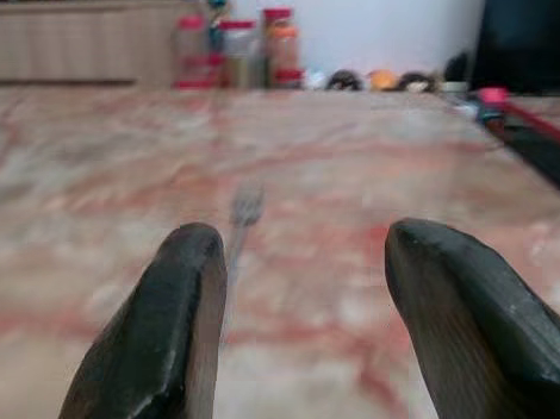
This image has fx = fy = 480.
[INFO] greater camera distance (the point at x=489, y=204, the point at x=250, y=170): The point at x=250, y=170.
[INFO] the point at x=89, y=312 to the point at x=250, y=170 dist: 24.8 centimeters.
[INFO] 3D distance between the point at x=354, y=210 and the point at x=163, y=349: 33.7 centimeters.
